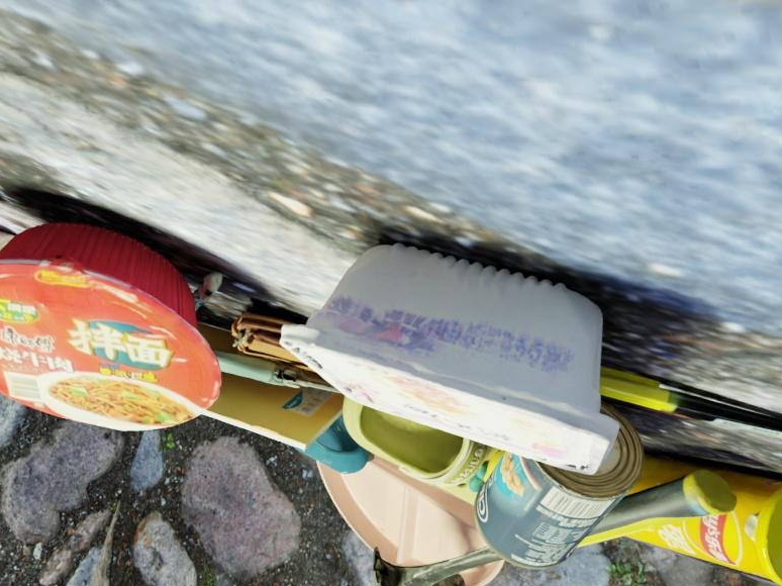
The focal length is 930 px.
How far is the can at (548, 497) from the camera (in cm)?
60.4
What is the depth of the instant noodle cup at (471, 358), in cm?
42.7
